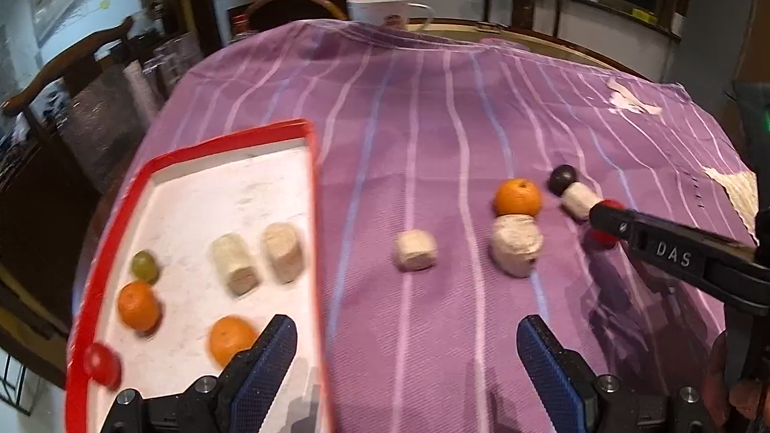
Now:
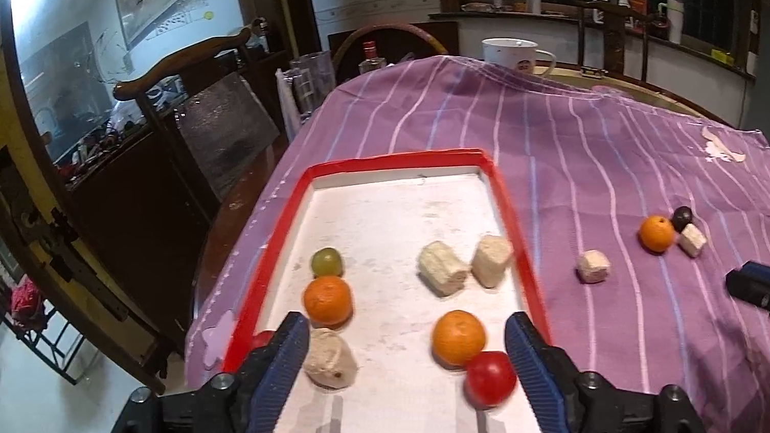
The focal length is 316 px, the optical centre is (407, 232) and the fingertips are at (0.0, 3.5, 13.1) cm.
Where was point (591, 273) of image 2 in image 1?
[408, 260]
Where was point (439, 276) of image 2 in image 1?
[224, 275]
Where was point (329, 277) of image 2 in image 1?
[136, 282]
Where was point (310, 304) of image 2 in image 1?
[120, 312]
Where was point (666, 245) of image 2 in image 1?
[530, 214]
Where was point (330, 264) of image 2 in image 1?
[144, 267]
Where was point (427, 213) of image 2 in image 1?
[243, 199]
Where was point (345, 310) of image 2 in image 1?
[152, 315]
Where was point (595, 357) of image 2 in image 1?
[402, 368]
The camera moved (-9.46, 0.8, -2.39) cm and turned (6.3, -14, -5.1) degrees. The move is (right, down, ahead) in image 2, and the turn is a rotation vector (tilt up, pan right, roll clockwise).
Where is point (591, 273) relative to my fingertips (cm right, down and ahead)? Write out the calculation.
Match in image 1: (408, 260)
Lens distortion: too large to triangulate
Depth by eye ≈ 20.7 cm
Right of the camera ≈ 13.9 cm
Down from the camera ≈ 3.1 cm
From the fingertips = (right, down, depth) - fingertips = (13.9, 3.1, 20.7) - (0.0, 3.5, 13.1) = (13.9, -0.4, 7.6) cm
Would closing now pinch that exact spot? no
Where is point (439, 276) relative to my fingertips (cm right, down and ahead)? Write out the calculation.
Match in image 1: (224, 275)
Lens distortion: too large to triangulate
Depth by eye ≈ 21.6 cm
Right of the camera = (x - centre x) * depth / focal length = (439 - 407) * 21.6 / 316 = 2.2 cm
Down from the camera = (y - centre y) * depth / focal length = (276 - 232) * 21.6 / 316 = 3.0 cm
From the fingertips = (right, down, depth) - fingertips = (2.2, 3.0, 21.6) - (0.0, 3.5, 13.1) = (2.2, -0.5, 8.5) cm
Would closing now pinch that exact spot? no
